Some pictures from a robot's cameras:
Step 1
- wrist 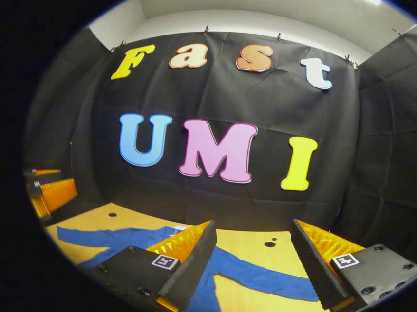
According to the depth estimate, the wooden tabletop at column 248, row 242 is 24.0 inches from the camera.
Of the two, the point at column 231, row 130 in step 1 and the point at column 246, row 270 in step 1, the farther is the point at column 231, row 130 in step 1.
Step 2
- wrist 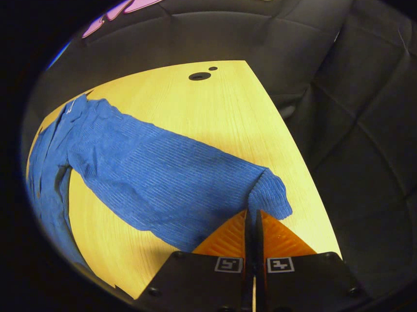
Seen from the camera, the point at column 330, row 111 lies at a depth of 15.9 inches.
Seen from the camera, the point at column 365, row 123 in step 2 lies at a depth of 10.7 inches.
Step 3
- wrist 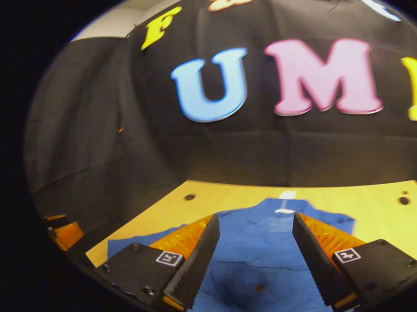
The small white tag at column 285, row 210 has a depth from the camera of 16.1 inches.
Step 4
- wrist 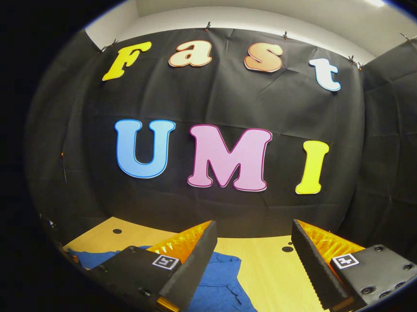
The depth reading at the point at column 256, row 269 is 16.9 inches.
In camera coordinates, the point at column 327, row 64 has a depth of 24.1 inches.
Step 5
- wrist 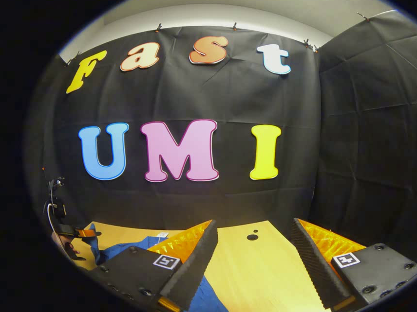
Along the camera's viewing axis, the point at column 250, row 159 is 29.1 inches out.
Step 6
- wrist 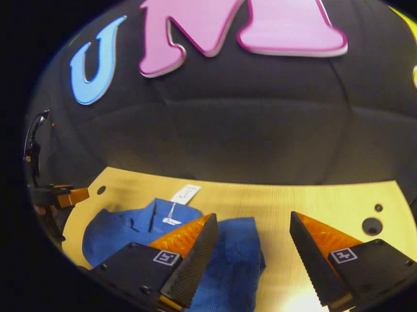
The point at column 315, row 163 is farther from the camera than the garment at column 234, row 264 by 2.7 inches.
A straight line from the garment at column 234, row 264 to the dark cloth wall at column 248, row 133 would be 10.7 inches long.
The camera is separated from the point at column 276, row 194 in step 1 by 27.7 inches.
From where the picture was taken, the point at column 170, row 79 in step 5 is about 27.0 inches away.
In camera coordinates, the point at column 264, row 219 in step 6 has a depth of 11.0 inches.
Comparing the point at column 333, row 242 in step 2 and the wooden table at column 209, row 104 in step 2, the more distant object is the wooden table at column 209, row 104 in step 2.
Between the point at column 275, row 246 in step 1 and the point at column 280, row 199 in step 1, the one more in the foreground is the point at column 275, row 246 in step 1.
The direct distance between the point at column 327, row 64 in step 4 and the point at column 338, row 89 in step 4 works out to 9.2 inches.
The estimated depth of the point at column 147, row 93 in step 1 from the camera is 30.8 inches.
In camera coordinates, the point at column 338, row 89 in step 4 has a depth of 24.0 inches.
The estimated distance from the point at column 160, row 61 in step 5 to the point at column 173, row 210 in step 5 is 34.5 inches.
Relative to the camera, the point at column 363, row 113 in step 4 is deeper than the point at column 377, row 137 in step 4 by 4.1 inches.
